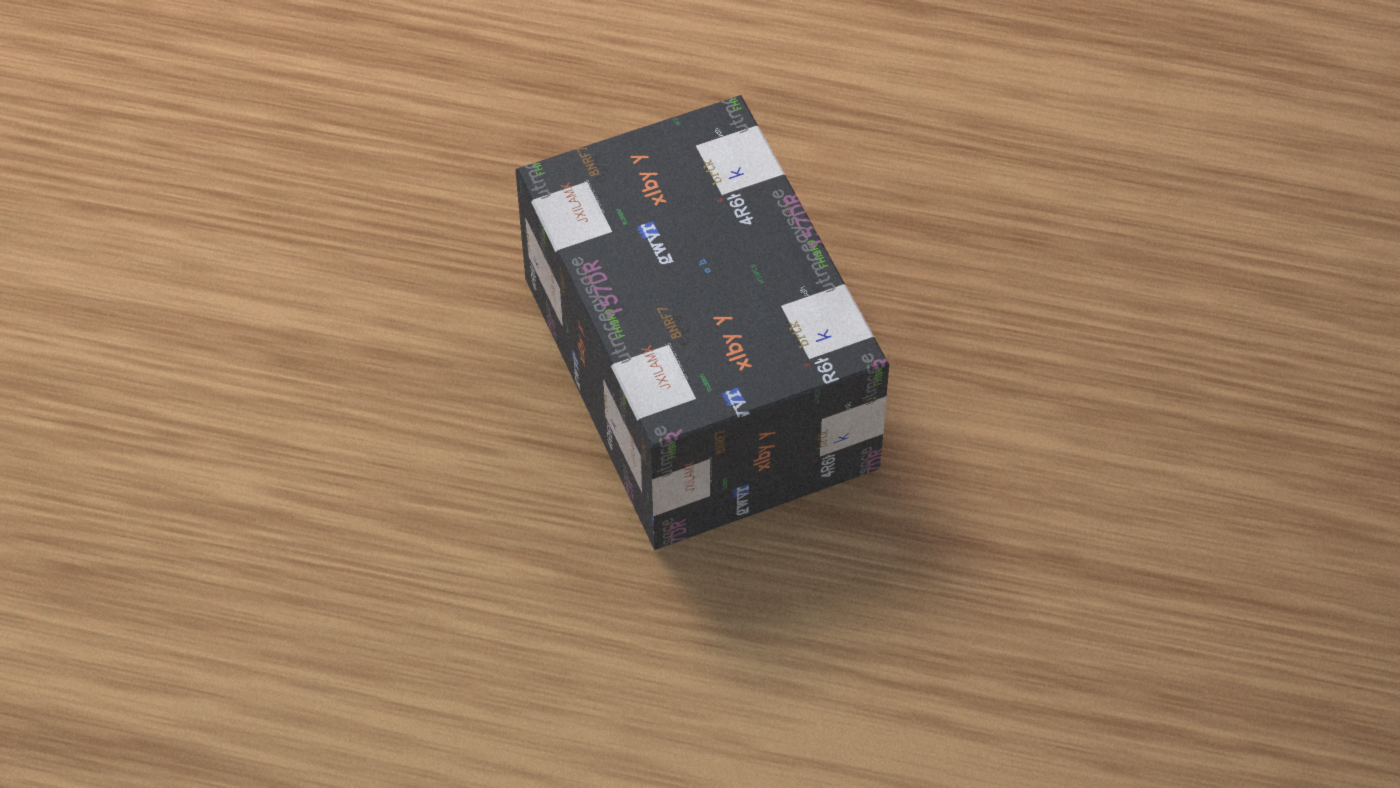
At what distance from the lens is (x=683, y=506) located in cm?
92.4

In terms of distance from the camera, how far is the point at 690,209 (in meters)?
0.937

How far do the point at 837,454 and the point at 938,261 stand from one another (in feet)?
0.327

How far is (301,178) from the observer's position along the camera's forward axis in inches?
40.29

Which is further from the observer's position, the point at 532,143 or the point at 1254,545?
the point at 532,143

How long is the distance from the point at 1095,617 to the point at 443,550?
0.685 feet

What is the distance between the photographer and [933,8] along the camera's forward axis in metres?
1.065

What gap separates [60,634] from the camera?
923 mm

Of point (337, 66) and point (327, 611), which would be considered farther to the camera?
point (337, 66)

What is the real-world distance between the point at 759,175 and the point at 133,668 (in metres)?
0.253

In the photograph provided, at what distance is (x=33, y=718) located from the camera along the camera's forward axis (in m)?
0.907

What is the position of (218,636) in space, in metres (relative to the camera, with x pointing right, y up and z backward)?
(-0.152, -0.076, -0.923)

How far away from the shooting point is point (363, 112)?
1.039 meters

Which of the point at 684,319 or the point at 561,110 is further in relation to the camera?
the point at 561,110

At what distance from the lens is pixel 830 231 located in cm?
101.0

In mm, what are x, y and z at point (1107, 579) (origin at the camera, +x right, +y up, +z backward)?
(130, -59, -933)

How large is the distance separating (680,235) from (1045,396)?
0.137 meters
